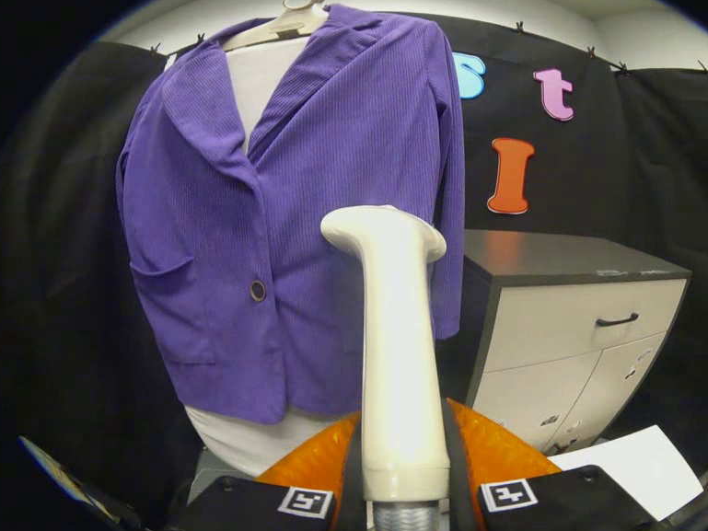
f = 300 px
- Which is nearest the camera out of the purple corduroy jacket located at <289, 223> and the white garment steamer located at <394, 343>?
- the white garment steamer
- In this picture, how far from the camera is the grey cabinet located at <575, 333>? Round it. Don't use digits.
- thirty-seven centimetres
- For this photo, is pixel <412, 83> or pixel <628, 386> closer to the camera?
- pixel <412, 83>
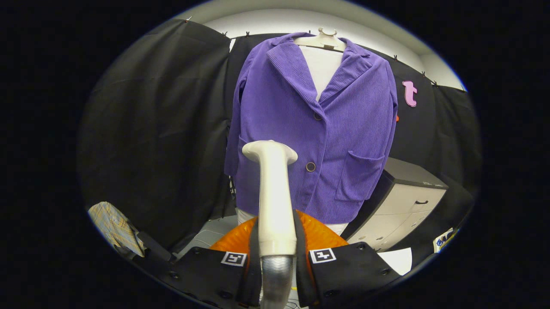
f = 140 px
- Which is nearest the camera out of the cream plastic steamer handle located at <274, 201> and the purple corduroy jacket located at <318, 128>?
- the cream plastic steamer handle
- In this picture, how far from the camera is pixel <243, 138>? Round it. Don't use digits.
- thirty-three centimetres
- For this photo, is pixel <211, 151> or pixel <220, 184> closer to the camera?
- pixel <211, 151>
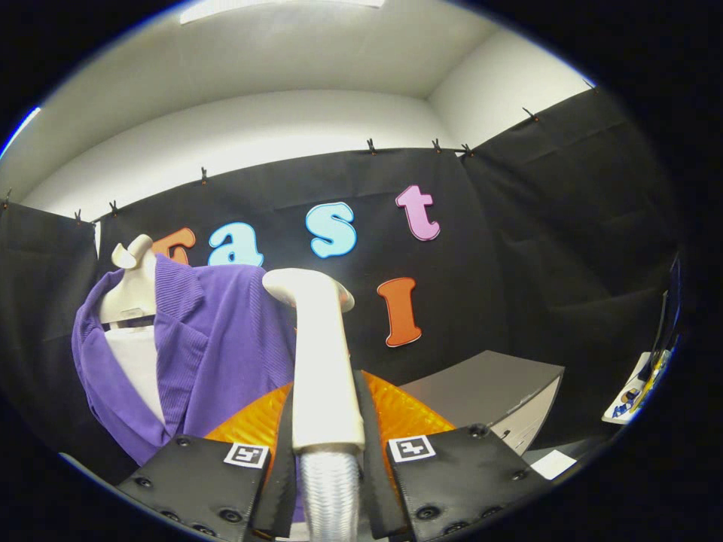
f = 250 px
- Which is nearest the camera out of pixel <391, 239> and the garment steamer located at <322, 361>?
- the garment steamer located at <322, 361>
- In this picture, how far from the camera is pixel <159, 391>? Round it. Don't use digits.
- twenty centimetres
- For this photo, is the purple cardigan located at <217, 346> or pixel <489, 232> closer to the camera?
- the purple cardigan located at <217, 346>
